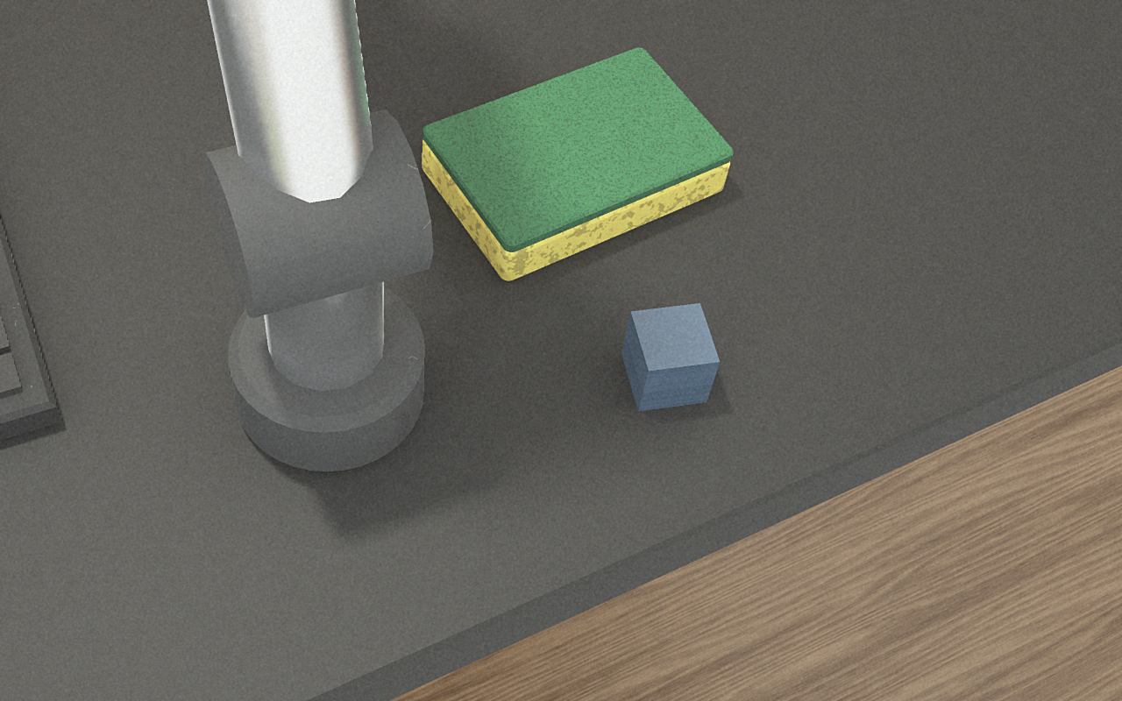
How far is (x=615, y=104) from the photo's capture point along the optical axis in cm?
59.9

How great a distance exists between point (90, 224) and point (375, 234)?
0.642 feet

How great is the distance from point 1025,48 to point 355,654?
442mm

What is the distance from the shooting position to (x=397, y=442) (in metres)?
0.515

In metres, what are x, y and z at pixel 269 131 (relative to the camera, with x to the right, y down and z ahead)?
(-0.084, -0.063, 0.403)

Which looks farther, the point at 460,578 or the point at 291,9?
the point at 460,578

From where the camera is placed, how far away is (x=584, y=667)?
148.2 cm

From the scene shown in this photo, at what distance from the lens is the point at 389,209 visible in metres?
0.426

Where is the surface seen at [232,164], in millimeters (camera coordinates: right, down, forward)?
(-98, -56, 418)

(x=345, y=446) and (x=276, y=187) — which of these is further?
(x=345, y=446)

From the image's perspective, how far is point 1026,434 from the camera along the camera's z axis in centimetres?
171.0

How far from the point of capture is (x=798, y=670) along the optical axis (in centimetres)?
150.2

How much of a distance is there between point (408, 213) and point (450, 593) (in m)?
0.141

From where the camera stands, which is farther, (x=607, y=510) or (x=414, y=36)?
(x=414, y=36)

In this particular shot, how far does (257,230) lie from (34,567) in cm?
15.8

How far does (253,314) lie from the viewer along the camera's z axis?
1.413 ft

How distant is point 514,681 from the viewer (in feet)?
4.807
